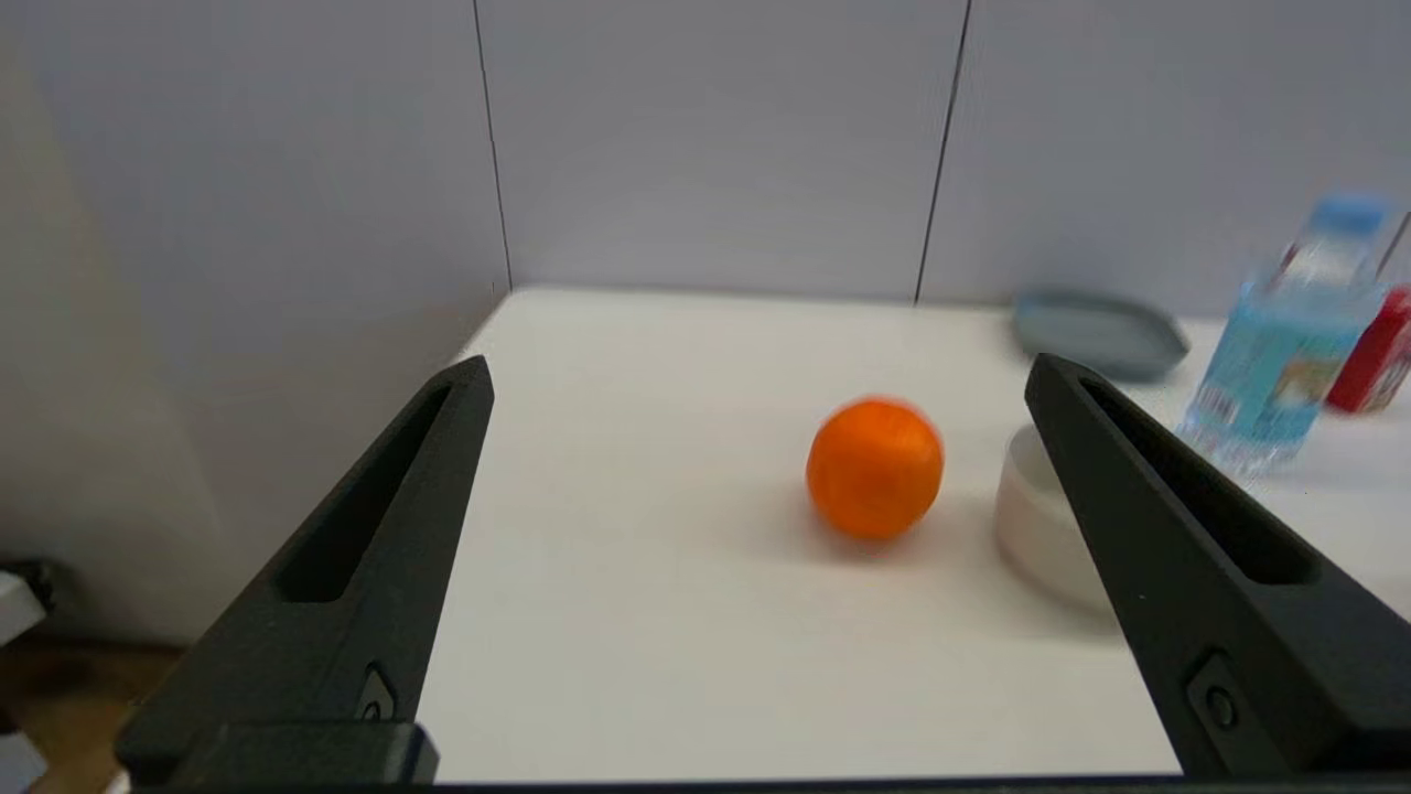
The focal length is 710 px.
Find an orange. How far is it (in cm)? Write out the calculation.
Pixel: (876, 469)
Endpoints: (853, 541), (896, 400)
Apparent span = √((896 − 853)² + (541 − 400)²) = 147 px
Actual span ≈ 8.1 cm
Depth = focal length × actual span / apparent span = 710 × 8.1 / 147 = 39.1 cm
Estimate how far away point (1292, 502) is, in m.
0.445
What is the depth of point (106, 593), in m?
1.137
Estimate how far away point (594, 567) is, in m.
0.387
